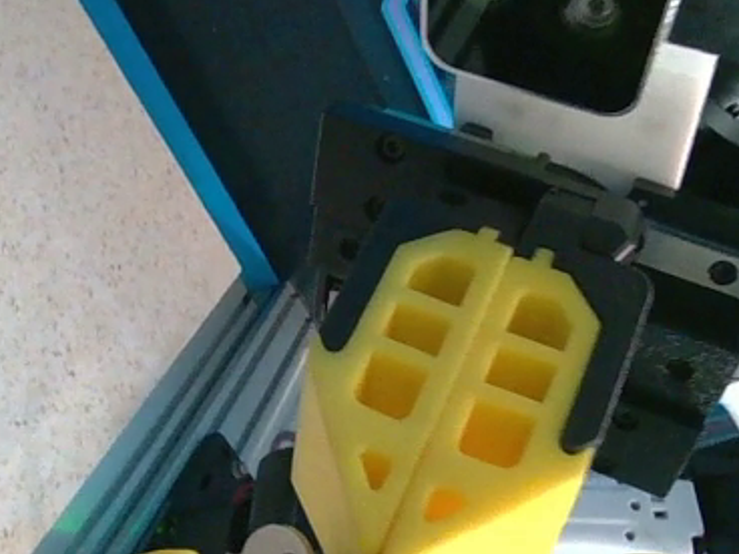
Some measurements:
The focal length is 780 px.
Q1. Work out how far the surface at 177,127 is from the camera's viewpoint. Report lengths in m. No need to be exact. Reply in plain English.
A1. The estimated depth of the surface at 177,127 from the camera is 0.70 m.

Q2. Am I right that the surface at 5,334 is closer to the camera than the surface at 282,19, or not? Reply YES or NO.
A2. YES.

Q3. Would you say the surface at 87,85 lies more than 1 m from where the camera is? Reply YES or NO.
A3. NO.

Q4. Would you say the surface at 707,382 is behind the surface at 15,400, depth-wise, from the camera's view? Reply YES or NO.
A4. NO.

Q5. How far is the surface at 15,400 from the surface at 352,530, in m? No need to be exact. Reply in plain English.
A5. The straight-line distance between the surface at 15,400 and the surface at 352,530 is 0.39 m.

